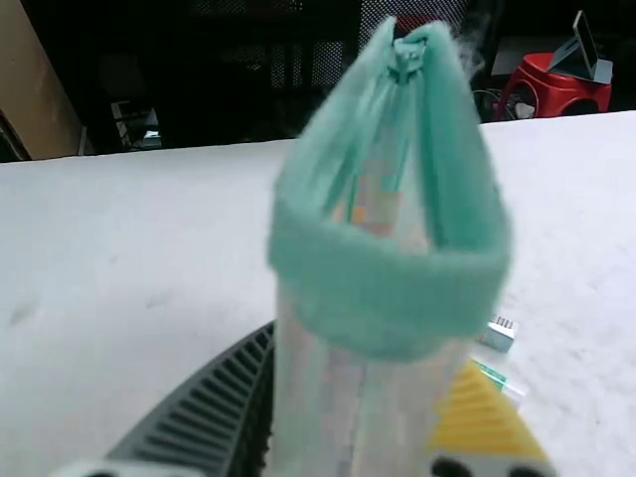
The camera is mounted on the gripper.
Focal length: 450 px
**Is the separation between point (x=32, y=343) and the camera under 10 cm? Answer in JSON.**
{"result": false}

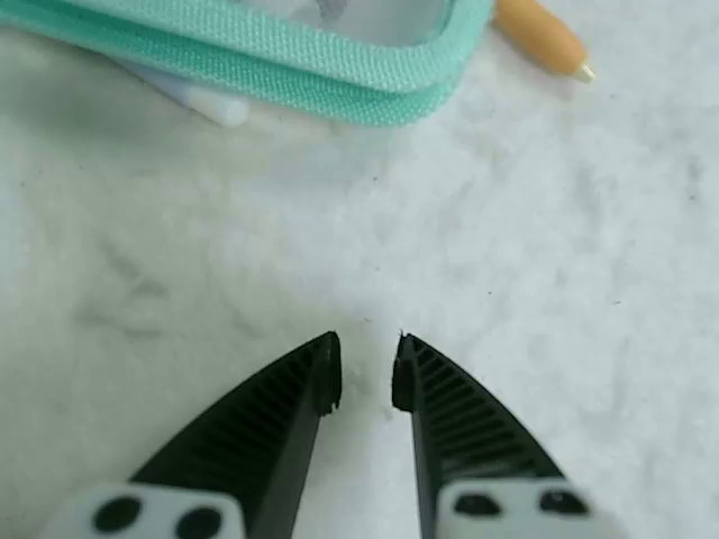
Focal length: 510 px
**Is the separation between point (x=501, y=341) and the camera under 28 cm? Answer in JSON.**
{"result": true}

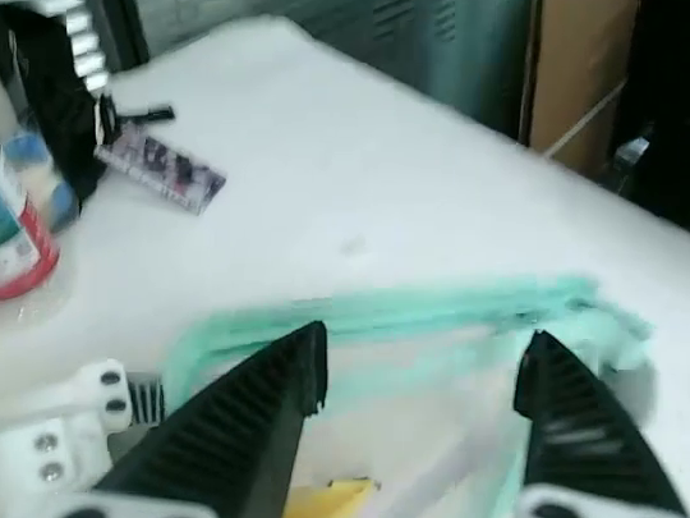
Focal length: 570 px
**Is the separation between point (x=557, y=426) and the camera under 6 cm? Answer in JSON.**
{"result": false}

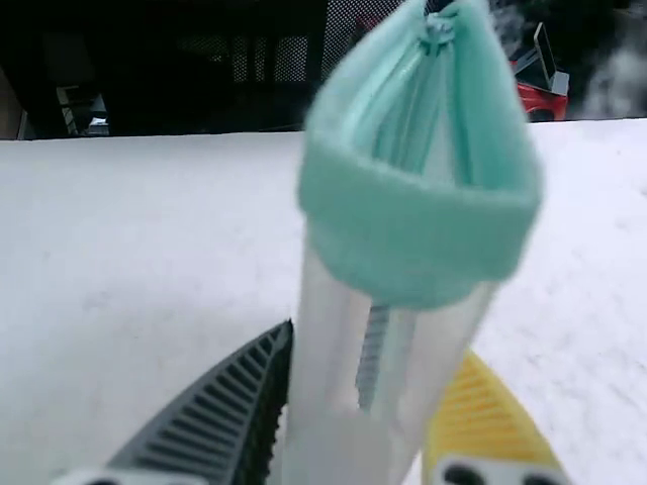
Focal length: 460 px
**Is the separation between point (x=532, y=381) and the camera under 20 cm? Answer in JSON.**
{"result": false}

